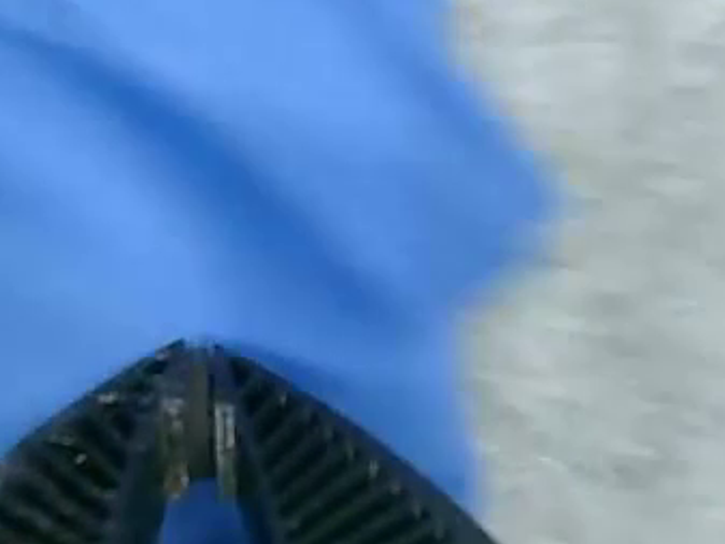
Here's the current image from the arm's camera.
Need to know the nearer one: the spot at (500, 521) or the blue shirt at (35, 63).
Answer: The blue shirt at (35, 63), by the look of it.
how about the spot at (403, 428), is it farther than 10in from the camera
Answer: no
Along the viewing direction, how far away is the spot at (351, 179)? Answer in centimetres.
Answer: The spot at (351, 179) sits about 13.2cm away.
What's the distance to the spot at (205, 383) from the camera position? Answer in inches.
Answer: Depth: 4.9in.
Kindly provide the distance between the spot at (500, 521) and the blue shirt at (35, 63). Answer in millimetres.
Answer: I get 104mm.
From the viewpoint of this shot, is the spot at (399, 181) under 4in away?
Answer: no
